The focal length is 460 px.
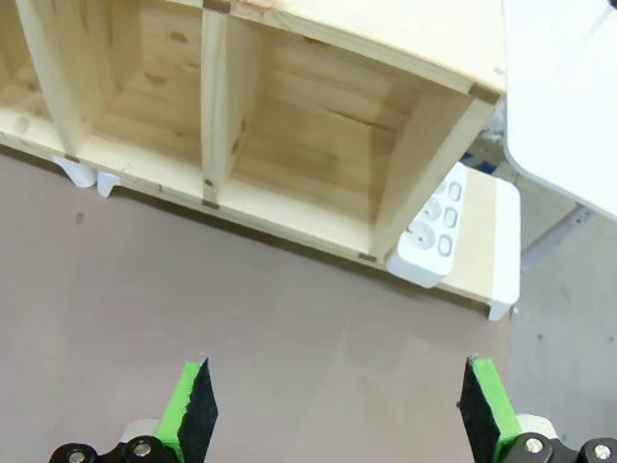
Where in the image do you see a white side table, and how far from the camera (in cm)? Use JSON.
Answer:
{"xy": [593, 106], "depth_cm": 92.8}

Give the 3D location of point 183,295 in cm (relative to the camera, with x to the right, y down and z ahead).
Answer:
(-14.7, 7.4, 52.2)

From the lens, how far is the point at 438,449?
0.49 m

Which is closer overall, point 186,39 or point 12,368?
point 12,368

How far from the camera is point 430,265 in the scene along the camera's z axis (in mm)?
497

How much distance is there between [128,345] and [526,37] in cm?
111.4

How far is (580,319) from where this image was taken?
1669 mm

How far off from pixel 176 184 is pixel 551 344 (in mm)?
1620

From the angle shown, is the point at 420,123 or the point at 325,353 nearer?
the point at 420,123

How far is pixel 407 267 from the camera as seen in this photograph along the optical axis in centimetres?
50.6

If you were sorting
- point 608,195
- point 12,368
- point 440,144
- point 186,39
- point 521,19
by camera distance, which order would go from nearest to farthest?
point 440,144 < point 12,368 < point 186,39 < point 608,195 < point 521,19

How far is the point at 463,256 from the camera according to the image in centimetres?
56.3

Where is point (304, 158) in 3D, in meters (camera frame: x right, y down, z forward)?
(-0.006, -0.089, 0.559)

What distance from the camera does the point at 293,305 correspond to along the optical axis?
0.54 meters

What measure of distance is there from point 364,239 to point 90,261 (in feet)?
1.09

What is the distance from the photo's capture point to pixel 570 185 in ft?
2.52

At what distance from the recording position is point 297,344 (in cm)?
52.1

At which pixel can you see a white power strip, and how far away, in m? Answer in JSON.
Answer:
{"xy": [435, 228], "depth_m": 0.525}

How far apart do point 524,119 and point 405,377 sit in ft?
1.94
